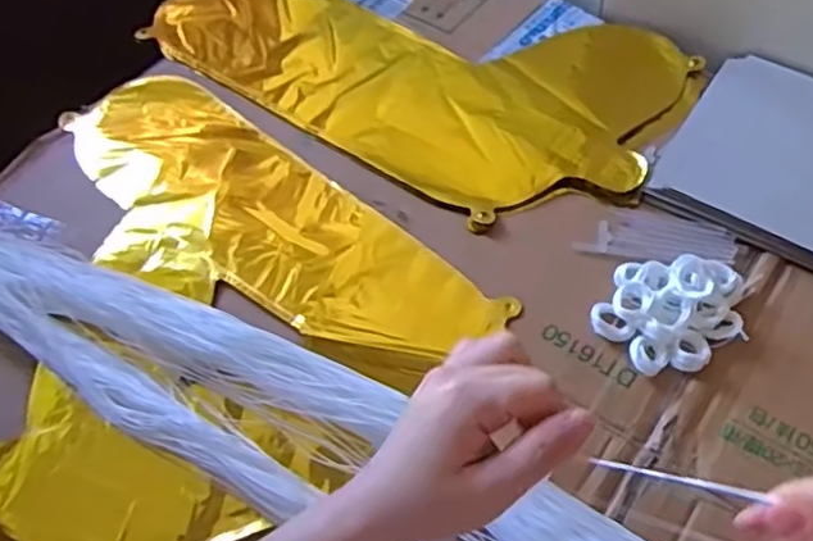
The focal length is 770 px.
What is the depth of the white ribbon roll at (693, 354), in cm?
46.8
